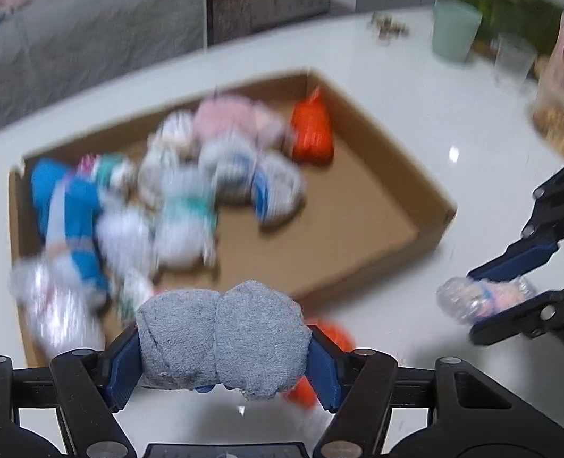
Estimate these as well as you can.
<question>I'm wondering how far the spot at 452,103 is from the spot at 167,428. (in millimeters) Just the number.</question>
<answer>482</answer>
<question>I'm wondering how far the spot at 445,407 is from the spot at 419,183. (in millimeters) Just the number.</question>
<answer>258</answer>
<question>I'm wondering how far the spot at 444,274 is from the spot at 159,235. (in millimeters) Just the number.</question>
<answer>228</answer>
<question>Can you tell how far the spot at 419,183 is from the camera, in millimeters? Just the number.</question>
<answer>308</answer>
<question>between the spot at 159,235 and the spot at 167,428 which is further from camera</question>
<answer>spot at 159,235</answer>
